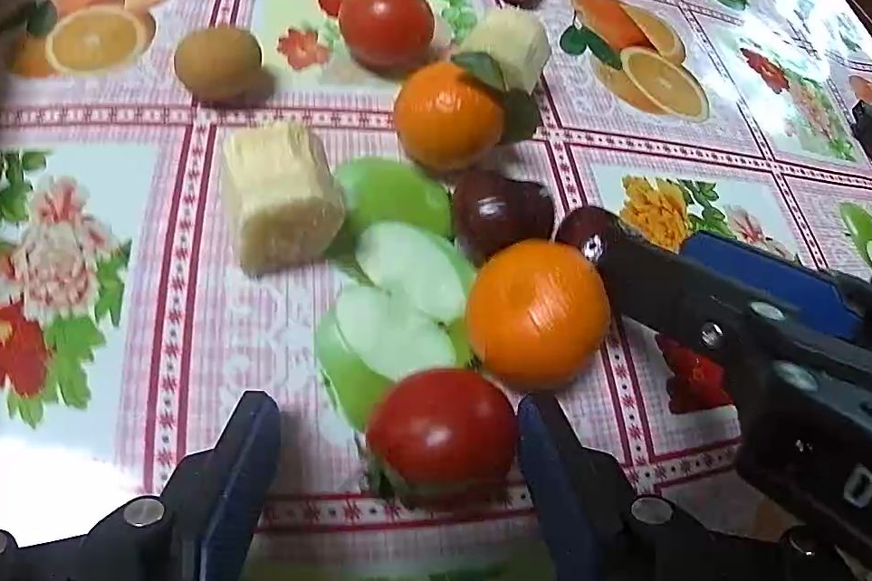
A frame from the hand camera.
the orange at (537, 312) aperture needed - 0.03m
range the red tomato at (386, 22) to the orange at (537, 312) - 0.11m
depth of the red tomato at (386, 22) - 0.18m
